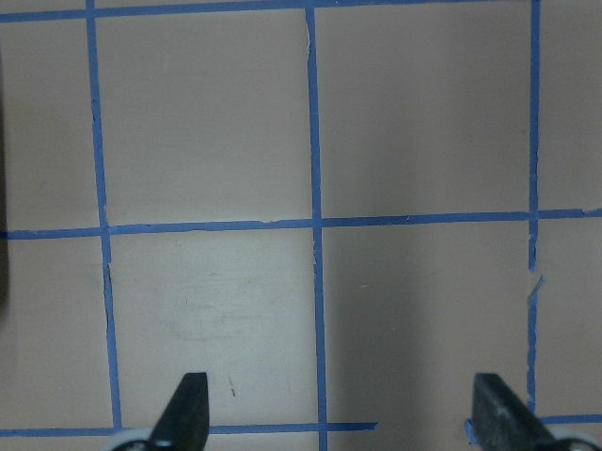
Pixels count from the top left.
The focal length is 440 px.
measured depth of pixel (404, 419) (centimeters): 50
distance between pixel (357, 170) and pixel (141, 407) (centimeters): 37
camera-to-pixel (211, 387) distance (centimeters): 50
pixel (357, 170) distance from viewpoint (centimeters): 48
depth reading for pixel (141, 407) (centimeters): 51
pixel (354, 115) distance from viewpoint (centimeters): 48
